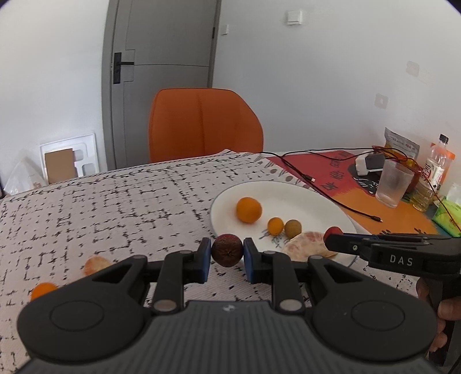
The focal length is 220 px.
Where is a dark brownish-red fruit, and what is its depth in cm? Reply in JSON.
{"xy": [227, 250], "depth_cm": 13.5}
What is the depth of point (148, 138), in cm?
60.9
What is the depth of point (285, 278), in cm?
7.7
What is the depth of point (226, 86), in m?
1.472
